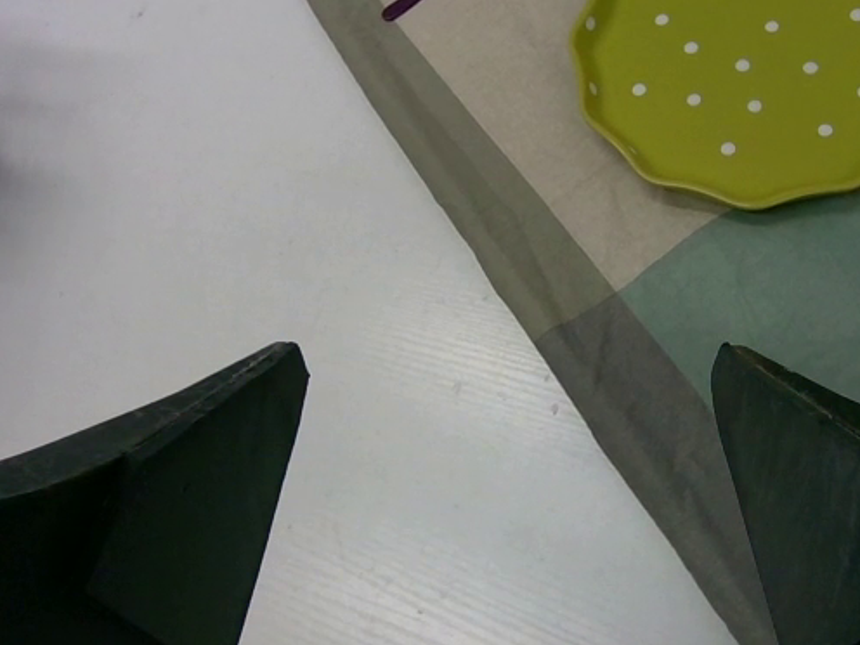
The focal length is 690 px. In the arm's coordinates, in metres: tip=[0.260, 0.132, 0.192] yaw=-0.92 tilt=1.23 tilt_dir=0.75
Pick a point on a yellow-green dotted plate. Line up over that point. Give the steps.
Yellow-green dotted plate: pixel (781, 37)
Spot straight below the gripper: (614, 444)
Error right in the picture ≈ 0.102 m
Error up in the picture ≈ 0.208 m
Picture right, in the arm's axes = (cos(yaw), sin(yaw)) = (cos(-0.92), sin(-0.92)) = (0.606, -0.796)
Picture up, in the arm's axes = (-sin(yaw), cos(yaw)) = (0.796, 0.606)
Move = error right × picture right + error up × picture up = 0.102 × (0.606, -0.796) + 0.208 × (0.796, 0.606) = (0.227, 0.045) m
Goal = tip + move = (0.260, 0.132) + (0.227, 0.045) = (0.487, 0.177) m
Distance to move = √(0.227² + 0.045²) = 0.231 m
Lined up before moving (within 0.02 m)? 0.231 ≥ 0.02, so no
